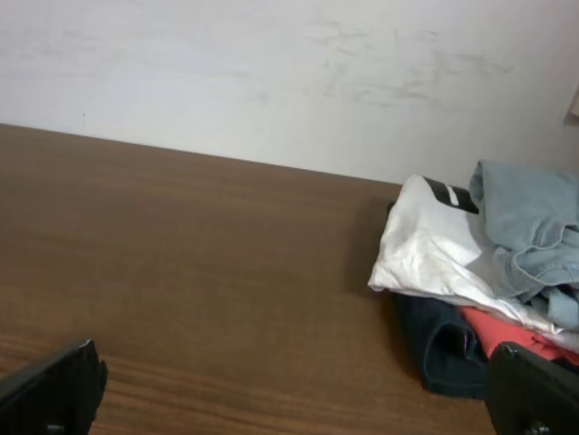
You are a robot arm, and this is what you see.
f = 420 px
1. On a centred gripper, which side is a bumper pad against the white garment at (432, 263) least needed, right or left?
left
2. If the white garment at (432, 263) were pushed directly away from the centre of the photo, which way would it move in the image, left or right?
right
